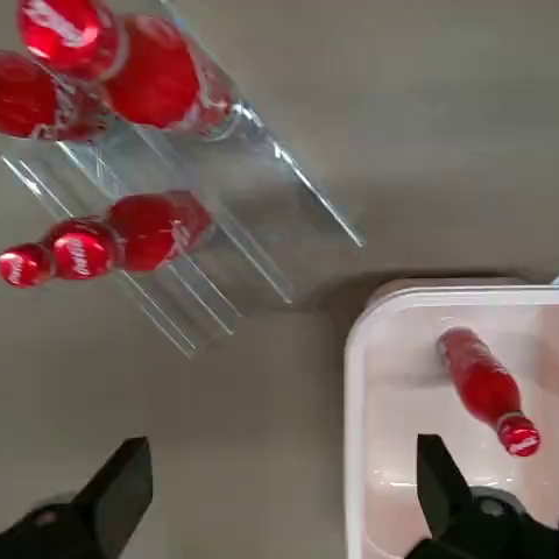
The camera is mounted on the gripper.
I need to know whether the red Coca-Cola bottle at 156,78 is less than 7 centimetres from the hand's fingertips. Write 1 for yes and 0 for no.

0

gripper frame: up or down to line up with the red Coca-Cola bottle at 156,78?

up

